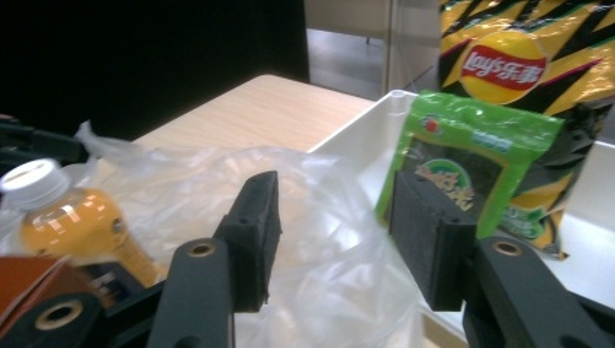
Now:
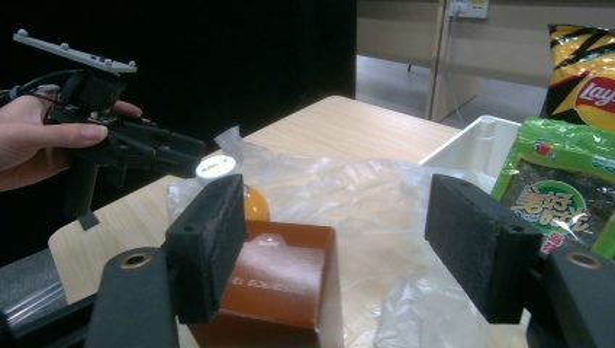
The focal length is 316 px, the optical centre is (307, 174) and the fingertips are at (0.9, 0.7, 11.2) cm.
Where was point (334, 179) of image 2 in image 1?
[217, 171]
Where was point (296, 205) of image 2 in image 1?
[177, 203]
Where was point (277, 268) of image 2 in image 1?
out of view
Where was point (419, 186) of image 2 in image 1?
[306, 173]
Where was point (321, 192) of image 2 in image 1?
[206, 186]
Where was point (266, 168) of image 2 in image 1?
[138, 166]
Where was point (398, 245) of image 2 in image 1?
[291, 237]
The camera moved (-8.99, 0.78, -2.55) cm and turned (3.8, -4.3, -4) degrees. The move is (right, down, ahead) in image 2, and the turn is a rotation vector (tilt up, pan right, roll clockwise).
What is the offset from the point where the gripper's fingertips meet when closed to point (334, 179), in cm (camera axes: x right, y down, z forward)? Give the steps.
Match in image 1: (217, 171)
Lens distortion: small
Without the rotation = (217, 171) rotated by (-3.8, 4.3, 4) degrees = (242, 186)
Parallax in x = 242 - 334 = -92 px
Pixels from centre = 242 - 307 = -65 px
Depth = (focal length · move right - pixels from centre · move ahead) / parallax = (316 · (-8.99) - (-65) · (-2.55)) / (-92) = (-2840.84 - 165.75) / (-92) = -3006.59 / (-92) = 32.7 cm
Right of the camera = (x - centre x) · depth / focal length = (334 - 307) · 32.7 / 316 = 2.8 cm
Down from the camera = (y - centre y) · depth / focal length = (179 - 174) · 32.7 / 316 = 0.5 cm
Offset = (right, down, depth) - fingertips = (2.8, 0.5, 32.7) - (0.9, 0.7, 11.2) = (1.9, -0.2, 21.5) cm
Would the fingertips close on that exact spot? no
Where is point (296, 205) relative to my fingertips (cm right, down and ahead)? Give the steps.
Match in image 1: (177, 203)
Lens distortion: small
Without the rotation = (177, 203) rotated by (-3.8, 4.3, 4) degrees = (201, 215)
Parallax in x = 201 - 296 = -95 px
Pixels from centre = 201 - 307 = -106 px
Depth = (focal length · move right - pixels from centre · move ahead) / parallax = (316 · (-8.99) - (-106) · (-2.55)) / (-95) = (-2840.84 - 270.3) / (-95) = -3111.14 / (-95) = 32.7 cm
Right of the camera = (x - centre x) · depth / focal length = (296 - 307) · 32.7 / 316 = -1.1 cm
Down from the camera = (y - centre y) · depth / focal length = (205 - 174) · 32.7 / 316 = 3.2 cm
Offset = (right, down, depth) - fingertips = (-1.1, 3.2, 32.7) - (0.9, 0.7, 11.2) = (-2.0, 2.5, 21.5) cm
Would the fingertips close on that exact spot? no
